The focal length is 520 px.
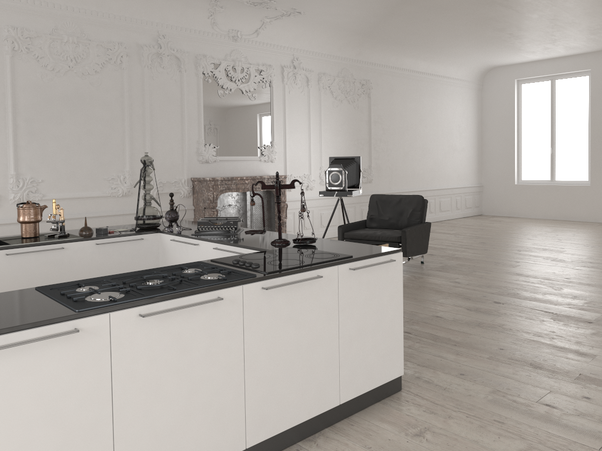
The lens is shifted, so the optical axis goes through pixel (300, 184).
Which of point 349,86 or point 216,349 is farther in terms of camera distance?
point 349,86

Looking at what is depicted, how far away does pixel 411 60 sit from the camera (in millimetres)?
11358

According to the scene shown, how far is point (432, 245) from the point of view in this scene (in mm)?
8857

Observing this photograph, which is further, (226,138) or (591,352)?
(226,138)

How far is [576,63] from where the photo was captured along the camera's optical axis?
11914mm

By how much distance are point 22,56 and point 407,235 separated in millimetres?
5150

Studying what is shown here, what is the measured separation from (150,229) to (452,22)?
22.3ft

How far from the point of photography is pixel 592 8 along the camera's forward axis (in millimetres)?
8262

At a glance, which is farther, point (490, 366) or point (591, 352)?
point (591, 352)

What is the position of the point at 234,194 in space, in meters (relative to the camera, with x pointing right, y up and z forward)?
(-1.09, -0.18, 8.51)

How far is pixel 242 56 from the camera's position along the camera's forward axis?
8418 mm

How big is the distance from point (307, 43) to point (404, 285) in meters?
5.09

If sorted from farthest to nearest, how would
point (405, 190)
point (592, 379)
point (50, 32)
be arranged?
point (405, 190), point (50, 32), point (592, 379)

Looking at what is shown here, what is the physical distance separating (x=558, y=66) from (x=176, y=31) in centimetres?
914

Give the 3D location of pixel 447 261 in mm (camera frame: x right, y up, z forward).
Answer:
(2082, -1103, 7375)

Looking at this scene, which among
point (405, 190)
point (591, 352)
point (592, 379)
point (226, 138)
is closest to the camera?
point (592, 379)

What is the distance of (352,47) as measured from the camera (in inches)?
396

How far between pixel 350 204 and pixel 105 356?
848 centimetres

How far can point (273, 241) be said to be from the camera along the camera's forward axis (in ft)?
11.4

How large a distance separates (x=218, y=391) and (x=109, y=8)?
6.05 m

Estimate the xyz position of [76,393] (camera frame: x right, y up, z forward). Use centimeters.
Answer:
(-81, -76, 188)

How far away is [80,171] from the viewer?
265 inches

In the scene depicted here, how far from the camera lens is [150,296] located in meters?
2.11
